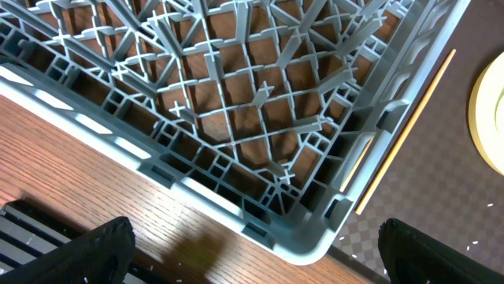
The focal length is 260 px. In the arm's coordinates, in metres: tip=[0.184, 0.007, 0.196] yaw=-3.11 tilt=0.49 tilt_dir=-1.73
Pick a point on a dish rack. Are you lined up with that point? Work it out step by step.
Dish rack: pixel (235, 95)
Where the gripper would land: (234, 175)
Gap right in the image ≈ -0.001 m
Gap up in the image ≈ 0.092 m
Image right, in the arm's axes = (cos(yaw), sin(yaw)) = (cos(-3.11), sin(-3.11)) = (-1.000, -0.032)
Image up, in the arm's axes = (-sin(yaw), cos(yaw)) = (0.032, -1.000)
Move = gap right × image right + gap up × image up = -0.001 × (-1.000, -0.032) + 0.092 × (0.032, -1.000) = (0.004, -0.092) m
Target = tip + move = (0.184, 0.007) + (0.004, -0.092) = (0.188, -0.085) m
Distance to move = √(0.004² + (-0.092)²) = 0.092 m
Lined up (within 0.02 m)? 0.092 ≥ 0.02, so no
